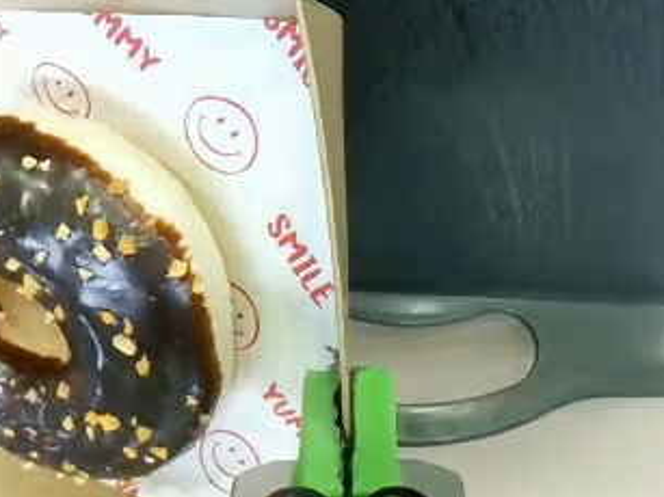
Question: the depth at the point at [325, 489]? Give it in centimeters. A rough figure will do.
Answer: 11 cm

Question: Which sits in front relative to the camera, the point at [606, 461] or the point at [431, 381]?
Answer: The point at [431, 381]

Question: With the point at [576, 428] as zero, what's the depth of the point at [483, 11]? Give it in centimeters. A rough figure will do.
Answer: -8 cm

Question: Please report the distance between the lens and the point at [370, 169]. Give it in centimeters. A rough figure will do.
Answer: 22 cm

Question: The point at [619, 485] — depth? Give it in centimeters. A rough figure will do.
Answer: 29 cm

